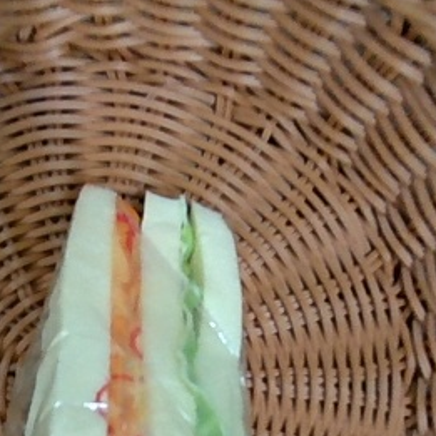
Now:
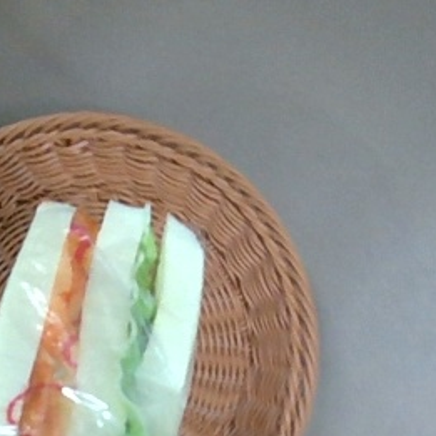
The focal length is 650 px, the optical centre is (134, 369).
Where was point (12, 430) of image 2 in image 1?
moved
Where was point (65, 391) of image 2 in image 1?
moved
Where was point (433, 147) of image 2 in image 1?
out of view
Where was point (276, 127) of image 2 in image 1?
out of view
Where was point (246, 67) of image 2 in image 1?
out of view
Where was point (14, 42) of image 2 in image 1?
out of view
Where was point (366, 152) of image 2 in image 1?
out of view
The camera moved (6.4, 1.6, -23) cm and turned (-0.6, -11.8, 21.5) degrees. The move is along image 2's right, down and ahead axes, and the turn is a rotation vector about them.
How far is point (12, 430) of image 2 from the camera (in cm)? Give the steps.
Same point in image 1: it moved, so can't triangulate
Estimated depth: about 13.0 cm
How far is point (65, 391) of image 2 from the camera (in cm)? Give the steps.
Same point in image 1: it moved, so can't triangulate
Estimated depth: about 13.5 cm
